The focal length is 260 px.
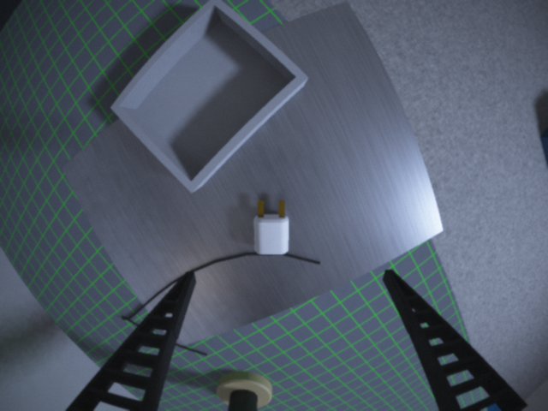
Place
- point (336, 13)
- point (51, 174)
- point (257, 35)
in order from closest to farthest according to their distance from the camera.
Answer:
1. point (257, 35)
2. point (336, 13)
3. point (51, 174)

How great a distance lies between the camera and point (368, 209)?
293 mm

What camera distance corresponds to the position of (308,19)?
0.240 metres

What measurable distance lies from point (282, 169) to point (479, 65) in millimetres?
1289

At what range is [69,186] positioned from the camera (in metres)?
0.284

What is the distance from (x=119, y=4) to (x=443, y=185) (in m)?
1.240

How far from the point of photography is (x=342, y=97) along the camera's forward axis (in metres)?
0.262

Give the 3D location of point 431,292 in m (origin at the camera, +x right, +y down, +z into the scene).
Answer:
(0.231, 0.127, 0.325)

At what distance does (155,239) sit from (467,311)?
1.682 metres

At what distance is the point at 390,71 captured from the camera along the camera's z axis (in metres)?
0.896

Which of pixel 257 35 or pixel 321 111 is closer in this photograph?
pixel 257 35

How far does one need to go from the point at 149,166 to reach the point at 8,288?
1.452 feet

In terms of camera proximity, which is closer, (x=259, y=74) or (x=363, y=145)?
(x=259, y=74)

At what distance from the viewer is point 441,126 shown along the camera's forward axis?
3.105ft

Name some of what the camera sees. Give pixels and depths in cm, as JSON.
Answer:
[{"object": "tray", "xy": [206, 92], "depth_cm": 25.7}, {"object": "plug", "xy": [271, 230], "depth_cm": 27.2}]

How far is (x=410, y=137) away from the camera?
272 mm

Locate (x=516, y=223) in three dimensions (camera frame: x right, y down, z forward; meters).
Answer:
(1.388, 0.105, 1.062)

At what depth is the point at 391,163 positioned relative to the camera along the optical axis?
279 millimetres
